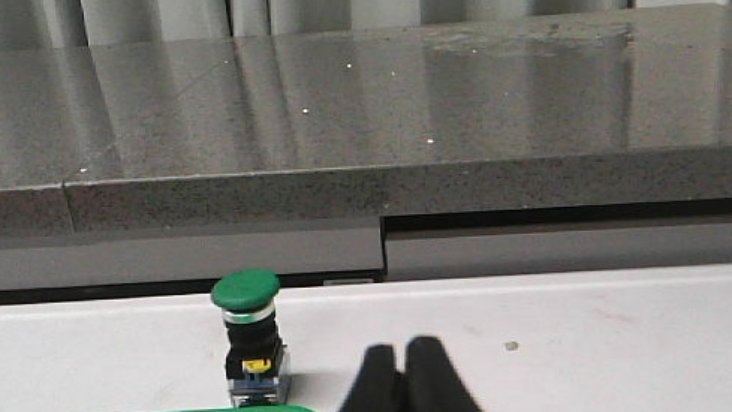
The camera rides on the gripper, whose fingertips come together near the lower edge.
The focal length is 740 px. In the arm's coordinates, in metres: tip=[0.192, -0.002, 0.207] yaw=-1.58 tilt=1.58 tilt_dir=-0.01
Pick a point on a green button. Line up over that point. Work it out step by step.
Green button: at (240, 291)
Where the gripper would land: below the image
Offset right in the image: about -0.103 m
Offset up in the image: about 0.270 m
Image right, in the arm's axes = (cos(yaw), sin(yaw)) = (cos(-1.58), sin(-1.58)) = (-0.009, -1.000)
Image up, in the arm's axes = (-sin(yaw), cos(yaw)) = (1.000, -0.009)
Move = offset right * image right + offset up * image up = -0.103 * (-0.009, -1.000) + 0.270 * (1.000, -0.009) = (0.271, 0.101) m
Goal = tip + move = (0.192, -0.002) + (0.271, 0.101) = (0.463, 0.099) m
Length of the move = sqrt(0.271^2 + 0.101^2) = 0.289 m
Lined up before the move (within 0.02 m)? 0.289 >= 0.02, so no
